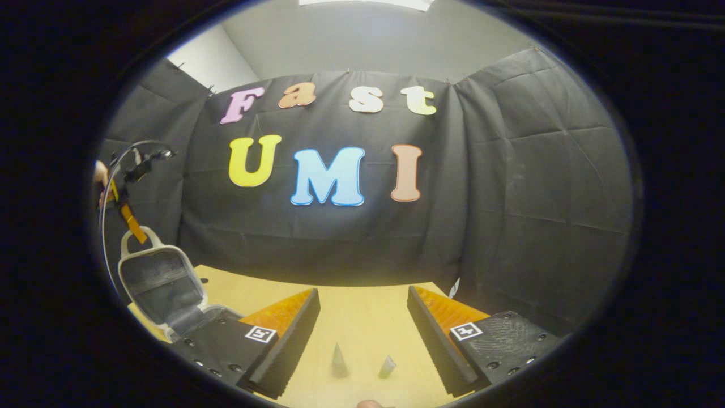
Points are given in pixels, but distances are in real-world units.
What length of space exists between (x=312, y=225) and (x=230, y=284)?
49.6 centimetres

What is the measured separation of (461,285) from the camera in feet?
2.487

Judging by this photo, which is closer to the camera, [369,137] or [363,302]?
[363,302]

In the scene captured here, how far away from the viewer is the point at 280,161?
0.787 m

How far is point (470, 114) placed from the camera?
725 millimetres

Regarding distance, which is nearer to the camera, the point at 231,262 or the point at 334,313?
the point at 334,313

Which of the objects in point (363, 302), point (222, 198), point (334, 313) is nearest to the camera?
point (334, 313)

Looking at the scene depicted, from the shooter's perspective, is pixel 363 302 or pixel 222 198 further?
pixel 222 198

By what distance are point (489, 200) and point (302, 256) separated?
2.993ft

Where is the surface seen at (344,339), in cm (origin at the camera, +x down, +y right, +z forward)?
(40.4, -5.1, 36.7)

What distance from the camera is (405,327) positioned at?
41.8cm

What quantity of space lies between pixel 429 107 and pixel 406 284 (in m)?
1.079

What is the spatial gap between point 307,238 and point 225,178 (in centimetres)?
60.0

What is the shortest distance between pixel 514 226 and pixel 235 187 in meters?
1.316

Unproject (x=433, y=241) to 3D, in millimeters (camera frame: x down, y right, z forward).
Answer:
(180, 342, 822)

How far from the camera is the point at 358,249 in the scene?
0.805 m

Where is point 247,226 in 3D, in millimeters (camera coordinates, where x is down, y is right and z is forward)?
(99, -580, 774)

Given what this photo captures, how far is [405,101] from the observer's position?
803mm

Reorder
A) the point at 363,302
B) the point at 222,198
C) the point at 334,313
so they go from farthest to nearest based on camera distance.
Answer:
1. the point at 222,198
2. the point at 363,302
3. the point at 334,313

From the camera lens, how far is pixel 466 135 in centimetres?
77.8

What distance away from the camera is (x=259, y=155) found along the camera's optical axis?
78.0cm

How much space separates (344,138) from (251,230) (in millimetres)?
689

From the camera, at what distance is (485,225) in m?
0.686
